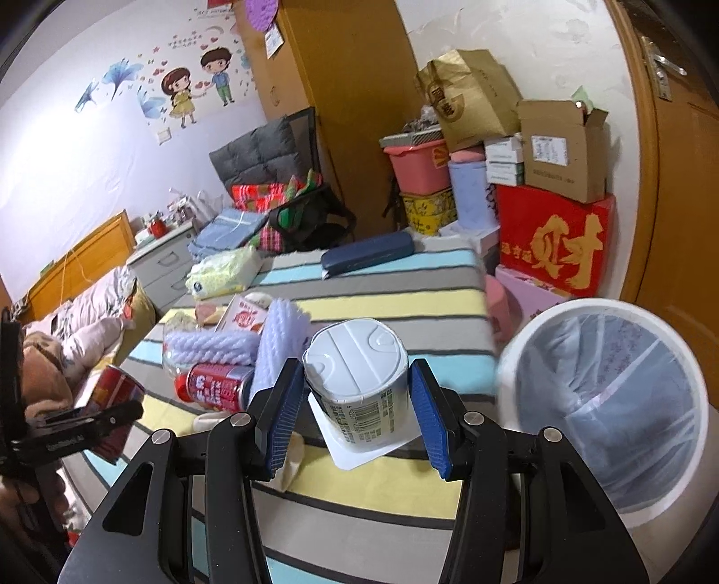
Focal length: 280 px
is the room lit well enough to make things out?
yes, fairly bright indoor light
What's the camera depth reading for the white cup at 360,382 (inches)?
4.1 inches
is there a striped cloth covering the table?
yes, it is striped
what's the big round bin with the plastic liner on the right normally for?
holding trash
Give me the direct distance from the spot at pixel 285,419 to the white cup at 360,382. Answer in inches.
1.3 inches
